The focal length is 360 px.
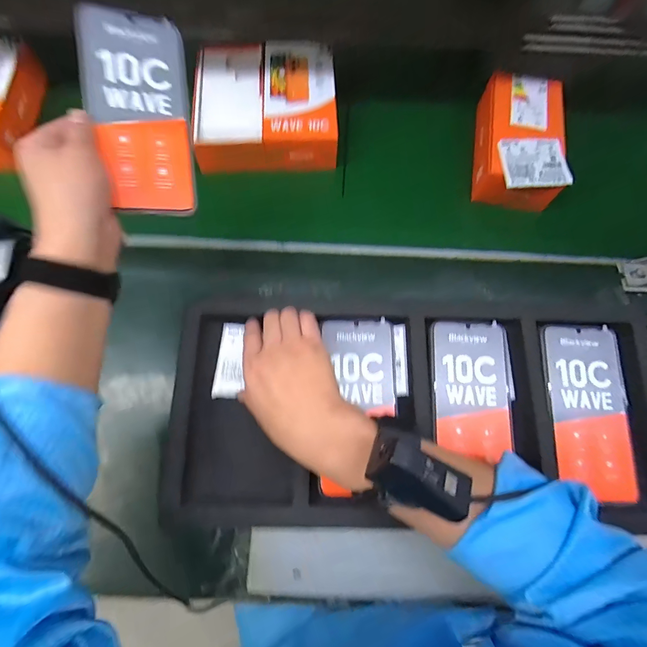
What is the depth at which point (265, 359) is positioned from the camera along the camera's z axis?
12.32 inches

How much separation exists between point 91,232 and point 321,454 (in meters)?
0.232

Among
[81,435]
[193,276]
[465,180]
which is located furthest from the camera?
[465,180]

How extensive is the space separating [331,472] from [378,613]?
17.0 centimetres

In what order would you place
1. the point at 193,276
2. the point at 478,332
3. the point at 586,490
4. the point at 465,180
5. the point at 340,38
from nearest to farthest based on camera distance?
the point at 586,490, the point at 478,332, the point at 193,276, the point at 465,180, the point at 340,38

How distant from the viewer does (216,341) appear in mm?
384

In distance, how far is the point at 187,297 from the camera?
44.6 centimetres

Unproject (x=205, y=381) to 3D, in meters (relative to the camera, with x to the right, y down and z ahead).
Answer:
(-0.120, 0.059, 0.369)

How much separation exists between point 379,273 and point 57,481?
0.374 meters

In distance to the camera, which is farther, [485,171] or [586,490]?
[485,171]

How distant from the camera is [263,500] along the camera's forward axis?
335 millimetres

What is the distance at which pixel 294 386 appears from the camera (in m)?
0.292

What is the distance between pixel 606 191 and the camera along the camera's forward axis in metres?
0.860

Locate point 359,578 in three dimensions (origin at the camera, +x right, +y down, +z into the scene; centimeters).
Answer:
(3.6, 25.7, 36.5)

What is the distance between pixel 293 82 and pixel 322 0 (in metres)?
0.245

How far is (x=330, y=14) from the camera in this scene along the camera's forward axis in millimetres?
626

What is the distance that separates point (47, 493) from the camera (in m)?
0.230

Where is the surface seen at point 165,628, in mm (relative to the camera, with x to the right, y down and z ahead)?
(-205, 397, 471)

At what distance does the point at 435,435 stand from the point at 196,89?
548 millimetres

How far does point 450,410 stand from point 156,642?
0.476 m

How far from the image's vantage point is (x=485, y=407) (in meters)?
0.363

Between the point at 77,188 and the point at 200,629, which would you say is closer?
the point at 77,188

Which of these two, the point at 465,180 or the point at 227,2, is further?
the point at 227,2
